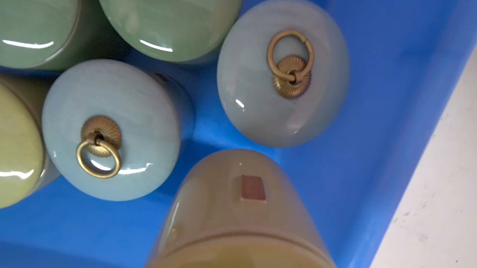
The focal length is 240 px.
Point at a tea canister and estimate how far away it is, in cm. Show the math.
Position in the image: (284, 58)
Edges: (217, 72), (349, 72)
Span in pixels = 349 - 217 = 132 px
Physical span ≈ 7.6 cm
Depth = focal length * physical span / span in pixels = 240 * 7.6 / 132 = 13.8 cm
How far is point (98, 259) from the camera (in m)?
0.16
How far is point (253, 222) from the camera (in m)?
0.08
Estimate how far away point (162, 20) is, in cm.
12.9
